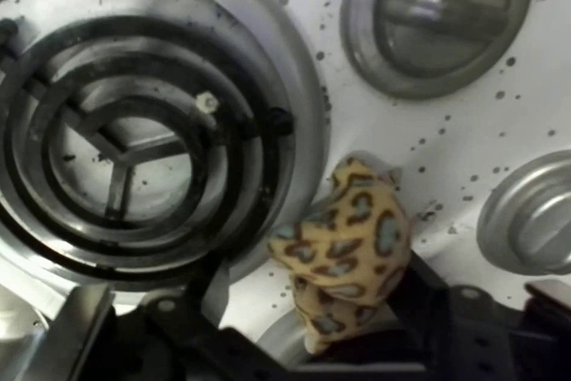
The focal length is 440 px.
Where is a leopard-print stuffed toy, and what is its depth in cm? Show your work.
Location: (343, 251)
Edge pixels: (295, 304), (397, 201)
Apparent size = √((397 - 295)² + (304 - 201)²) = 145 px
Real size ≈ 4.9 cm
Distance = focal length × real size / apparent size = 440 × 4.9 / 145 = 14.9 cm
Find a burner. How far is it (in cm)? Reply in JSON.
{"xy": [104, 101], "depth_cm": 14.6}
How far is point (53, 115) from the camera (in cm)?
14.4
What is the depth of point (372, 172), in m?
0.152
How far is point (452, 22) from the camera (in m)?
0.136
